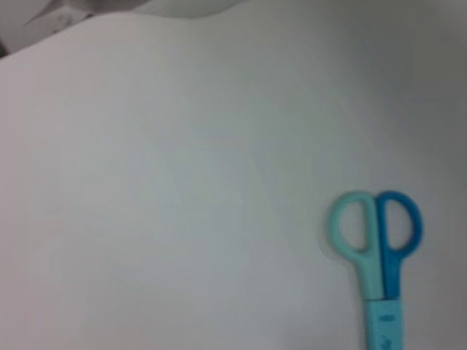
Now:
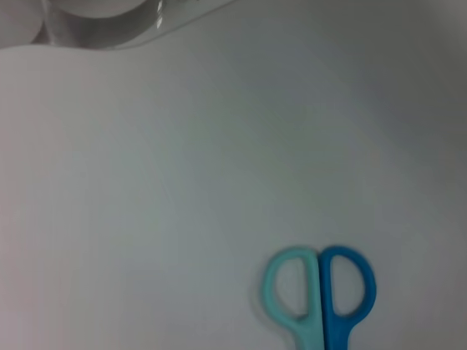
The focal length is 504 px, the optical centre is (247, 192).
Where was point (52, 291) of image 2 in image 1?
[161, 226]
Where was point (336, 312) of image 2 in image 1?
[390, 247]
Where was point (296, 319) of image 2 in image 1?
[358, 252]
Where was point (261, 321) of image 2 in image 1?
[329, 253]
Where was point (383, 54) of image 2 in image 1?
[429, 24]
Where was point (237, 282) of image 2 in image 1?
[309, 221]
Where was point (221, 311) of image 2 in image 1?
[297, 244]
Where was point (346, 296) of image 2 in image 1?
[397, 234]
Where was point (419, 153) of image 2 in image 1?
[459, 112]
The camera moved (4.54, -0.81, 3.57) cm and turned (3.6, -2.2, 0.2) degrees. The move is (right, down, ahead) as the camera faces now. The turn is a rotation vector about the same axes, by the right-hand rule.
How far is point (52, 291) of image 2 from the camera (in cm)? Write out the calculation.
In image 1: (161, 226)
Lens distortion: small
Corrected for the turn = (161, 226) rotated by (-3.6, 2.2, -0.2) degrees = (181, 258)
Shift in x = 181 − 52 = 129 px
Pixels from centre = 181 − 247 = -66 px
Depth = (focal length × move right − pixels from centre × move ahead) ÷ shift = (504 × 4.54 − (-66) × 3.57) ÷ 129 = (2288.16 − (-235.62)) ÷ 129 = 2523.78 ÷ 129 = 19.6 cm
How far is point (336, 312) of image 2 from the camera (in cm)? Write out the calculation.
In image 1: (390, 247)
Lens distortion: small
Corrected for the turn = (390, 247) rotated by (-3.6, 2.2, -0.2) degrees = (413, 280)
Shift in x = 413 − 336 = 77 px
Pixels from centre = 413 − 247 = 166 px
Depth = (focal length × move right − pixels from centre × move ahead) ÷ shift = (504 × 4.54 − 166 × 3.57) ÷ 77 = (2288.16 − 592.62) ÷ 77 = 1695.54 ÷ 77 = 22.0 cm
